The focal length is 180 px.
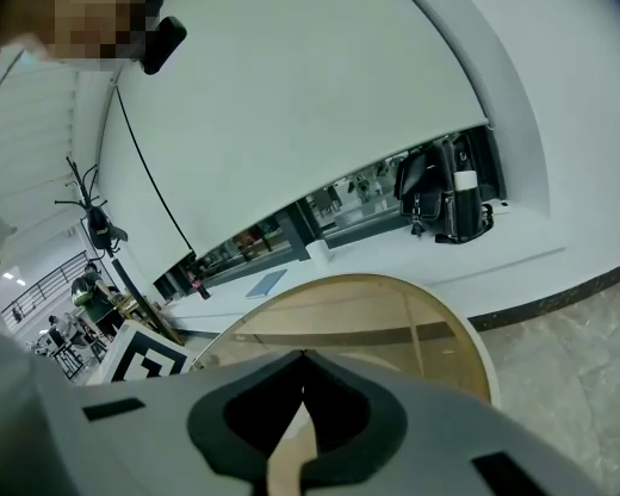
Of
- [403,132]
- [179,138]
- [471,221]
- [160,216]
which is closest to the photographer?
[471,221]

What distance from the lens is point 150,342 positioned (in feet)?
0.368

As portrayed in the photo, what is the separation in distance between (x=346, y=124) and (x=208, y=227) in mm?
926

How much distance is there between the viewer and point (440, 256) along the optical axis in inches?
17.54

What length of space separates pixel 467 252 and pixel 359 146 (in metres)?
0.470

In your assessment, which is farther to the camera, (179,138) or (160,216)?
(160,216)

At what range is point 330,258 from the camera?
2.542 feet

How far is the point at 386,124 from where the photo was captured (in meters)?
0.508

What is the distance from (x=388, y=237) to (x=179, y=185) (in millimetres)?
1216

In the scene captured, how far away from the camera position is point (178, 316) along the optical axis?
1.536 m

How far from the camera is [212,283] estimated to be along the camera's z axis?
4.927 ft

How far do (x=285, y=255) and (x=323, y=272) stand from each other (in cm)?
39.3

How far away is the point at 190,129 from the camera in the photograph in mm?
759

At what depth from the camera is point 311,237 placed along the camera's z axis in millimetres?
962

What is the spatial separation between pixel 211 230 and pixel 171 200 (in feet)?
1.417

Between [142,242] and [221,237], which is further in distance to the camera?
[142,242]

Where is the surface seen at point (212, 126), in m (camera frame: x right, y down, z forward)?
(-0.454, -0.585, 0.717)

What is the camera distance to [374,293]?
1.240ft

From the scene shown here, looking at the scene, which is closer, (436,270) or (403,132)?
(436,270)

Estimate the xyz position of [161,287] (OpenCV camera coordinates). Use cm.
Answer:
(-226.0, 57.0, 222.5)

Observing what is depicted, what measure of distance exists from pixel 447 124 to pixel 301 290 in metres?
0.699

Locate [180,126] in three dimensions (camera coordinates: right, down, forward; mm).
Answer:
(-702, -685, 771)

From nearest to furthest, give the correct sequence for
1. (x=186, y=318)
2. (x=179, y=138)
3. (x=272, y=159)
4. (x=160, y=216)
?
(x=272, y=159) < (x=179, y=138) < (x=160, y=216) < (x=186, y=318)
